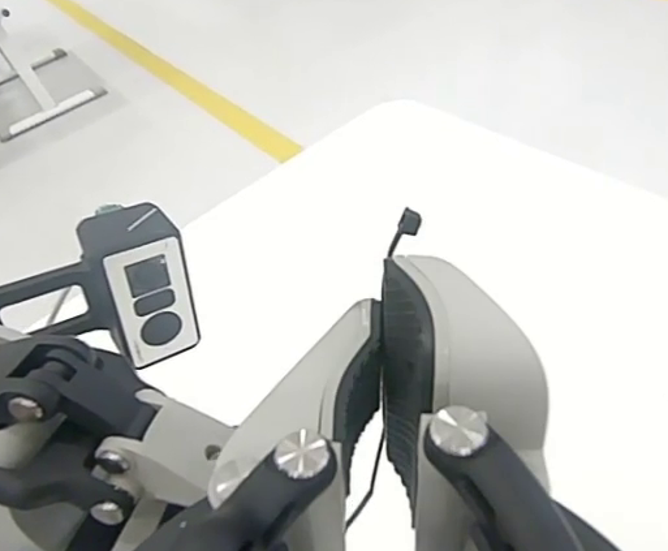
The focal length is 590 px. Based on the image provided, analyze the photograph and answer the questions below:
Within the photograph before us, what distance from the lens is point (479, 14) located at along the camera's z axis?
2.42 m

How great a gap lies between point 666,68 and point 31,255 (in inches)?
86.68

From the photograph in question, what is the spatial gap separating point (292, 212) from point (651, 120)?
147.7cm

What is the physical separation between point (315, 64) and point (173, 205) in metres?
0.93

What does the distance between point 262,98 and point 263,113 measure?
126 mm

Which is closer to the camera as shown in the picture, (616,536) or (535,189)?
(616,536)

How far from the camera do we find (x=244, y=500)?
0.08m

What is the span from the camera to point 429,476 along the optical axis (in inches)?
3.34

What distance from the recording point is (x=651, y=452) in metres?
0.37

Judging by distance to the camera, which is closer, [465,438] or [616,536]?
[465,438]

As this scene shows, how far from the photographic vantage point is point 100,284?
0.833 feet

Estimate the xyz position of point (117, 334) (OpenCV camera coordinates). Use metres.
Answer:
(-0.094, 0.026, 0.265)

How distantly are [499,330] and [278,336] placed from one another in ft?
1.48

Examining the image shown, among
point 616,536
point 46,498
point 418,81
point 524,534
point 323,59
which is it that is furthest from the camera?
point 323,59

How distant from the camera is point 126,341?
0.877ft

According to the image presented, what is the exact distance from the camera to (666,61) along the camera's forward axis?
1.84m

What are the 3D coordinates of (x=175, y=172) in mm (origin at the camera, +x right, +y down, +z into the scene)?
(-565, -371, 2185)

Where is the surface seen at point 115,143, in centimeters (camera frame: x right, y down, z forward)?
(-87.7, -53.3, 246.7)

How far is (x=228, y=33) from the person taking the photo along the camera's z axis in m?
2.98

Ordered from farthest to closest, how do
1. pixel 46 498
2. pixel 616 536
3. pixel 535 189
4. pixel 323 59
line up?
pixel 323 59, pixel 535 189, pixel 616 536, pixel 46 498

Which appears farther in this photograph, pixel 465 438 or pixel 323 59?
pixel 323 59

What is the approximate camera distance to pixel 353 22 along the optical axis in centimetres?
269.2

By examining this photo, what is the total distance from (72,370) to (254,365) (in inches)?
14.40
